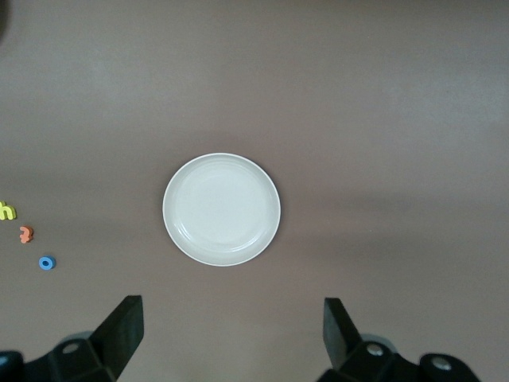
The lateral move that lines the hand up with the beige plate @ x=222, y=208 is 4.6 cm left.
Along the gripper's pointing direction, the beige plate @ x=222, y=208 lies ahead of the fingertips by 37.9 cm.
